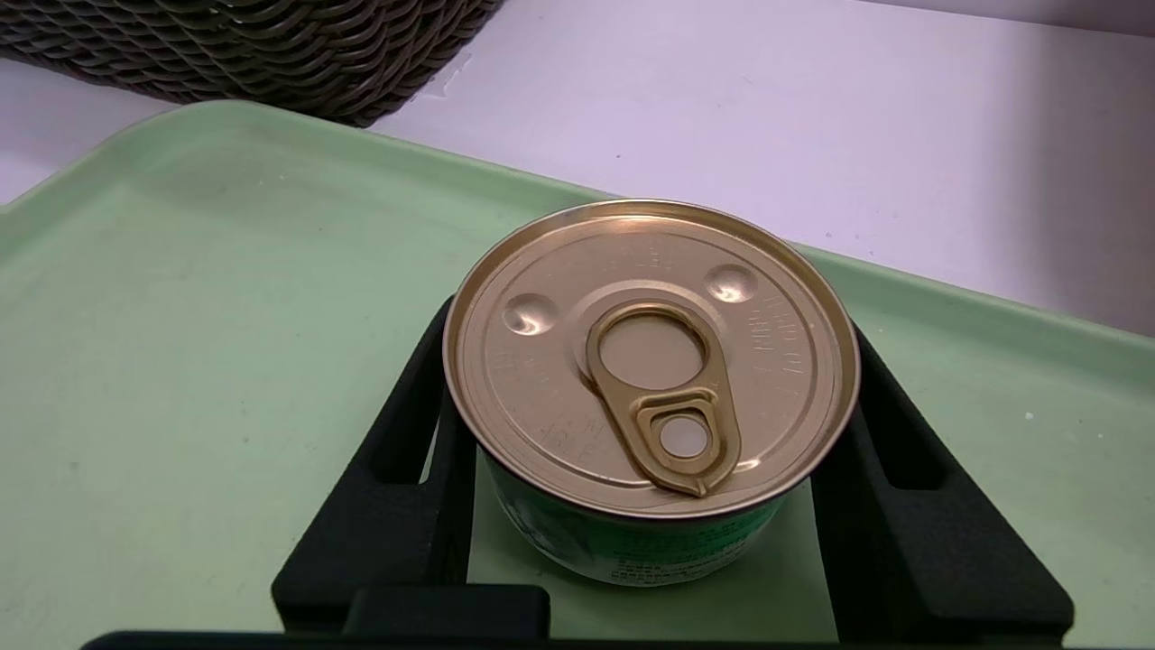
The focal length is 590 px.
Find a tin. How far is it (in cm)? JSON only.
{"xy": [649, 360], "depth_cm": 9.9}
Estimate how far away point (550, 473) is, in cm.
8.8
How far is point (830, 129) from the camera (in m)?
0.193
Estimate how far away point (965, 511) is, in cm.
8.0
